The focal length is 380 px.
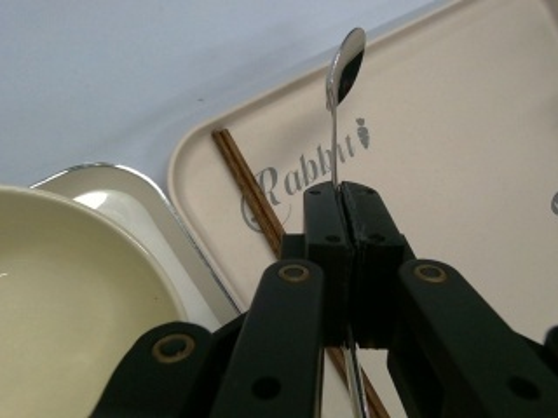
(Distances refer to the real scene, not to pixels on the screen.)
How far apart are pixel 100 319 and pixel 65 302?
0.052ft

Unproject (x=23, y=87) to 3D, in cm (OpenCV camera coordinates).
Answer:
(-12.0, -5.7, 18.3)

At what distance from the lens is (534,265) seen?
10.87 inches

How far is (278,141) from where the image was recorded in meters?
0.218

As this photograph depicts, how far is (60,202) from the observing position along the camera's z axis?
0.394 ft

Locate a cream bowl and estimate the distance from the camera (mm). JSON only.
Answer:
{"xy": [27, 295], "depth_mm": 160}

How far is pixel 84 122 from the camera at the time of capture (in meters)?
0.190

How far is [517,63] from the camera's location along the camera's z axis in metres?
0.303

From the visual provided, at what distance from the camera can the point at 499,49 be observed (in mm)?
298

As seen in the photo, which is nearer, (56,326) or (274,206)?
(56,326)

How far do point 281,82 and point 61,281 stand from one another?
147 millimetres

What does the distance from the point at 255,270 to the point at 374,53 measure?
6.46 inches

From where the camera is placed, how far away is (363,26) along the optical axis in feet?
0.843

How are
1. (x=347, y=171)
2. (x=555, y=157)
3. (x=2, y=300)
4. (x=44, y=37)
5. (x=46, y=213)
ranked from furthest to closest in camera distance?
(x=555, y=157) > (x=347, y=171) > (x=44, y=37) > (x=2, y=300) > (x=46, y=213)

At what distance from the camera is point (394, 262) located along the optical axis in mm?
82

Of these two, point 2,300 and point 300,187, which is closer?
point 2,300

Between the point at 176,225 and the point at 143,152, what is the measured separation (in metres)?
0.043

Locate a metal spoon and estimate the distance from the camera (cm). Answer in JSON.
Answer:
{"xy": [344, 67], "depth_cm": 18.2}

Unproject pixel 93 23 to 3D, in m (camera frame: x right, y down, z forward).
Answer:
(-0.095, -0.095, 0.198)
